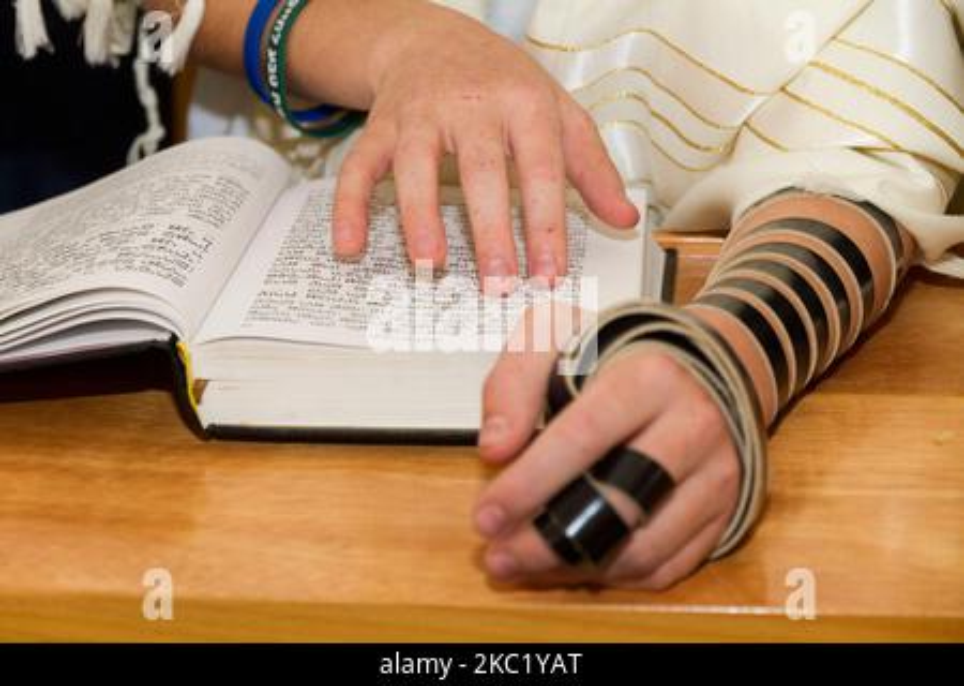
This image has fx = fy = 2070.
Prompt: Camera-to-book page located at [388, 284] range, in centimetres? A rough figure will do.
Response: 79

